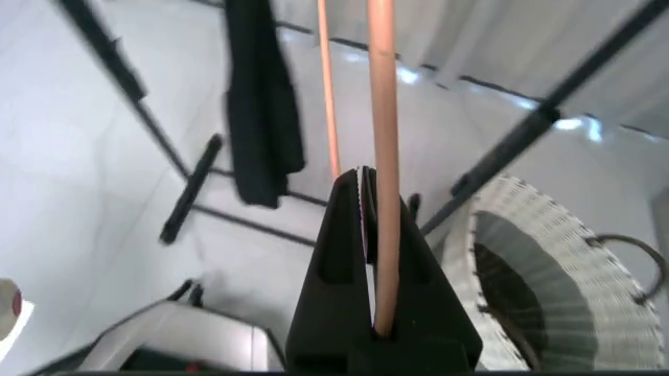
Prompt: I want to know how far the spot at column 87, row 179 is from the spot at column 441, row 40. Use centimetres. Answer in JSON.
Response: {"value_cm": 133.7}

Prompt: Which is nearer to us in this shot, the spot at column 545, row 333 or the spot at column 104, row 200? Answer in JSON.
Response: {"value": "spot at column 545, row 333"}

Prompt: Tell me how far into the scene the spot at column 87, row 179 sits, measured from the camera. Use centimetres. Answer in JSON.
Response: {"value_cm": 111.2}

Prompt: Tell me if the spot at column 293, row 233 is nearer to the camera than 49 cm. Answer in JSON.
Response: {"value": false}

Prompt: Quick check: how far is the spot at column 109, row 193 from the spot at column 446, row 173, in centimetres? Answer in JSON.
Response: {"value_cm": 116.2}

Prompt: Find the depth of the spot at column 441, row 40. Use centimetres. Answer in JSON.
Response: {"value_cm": 125.5}

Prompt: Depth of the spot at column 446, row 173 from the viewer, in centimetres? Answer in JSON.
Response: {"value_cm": 123.8}

